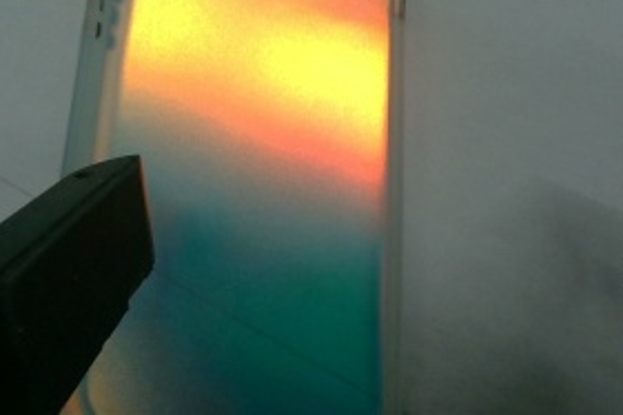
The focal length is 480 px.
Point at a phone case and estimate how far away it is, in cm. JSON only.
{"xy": [238, 78], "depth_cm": 11.7}
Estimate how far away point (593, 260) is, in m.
0.106
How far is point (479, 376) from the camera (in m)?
0.103
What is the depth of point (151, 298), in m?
0.108
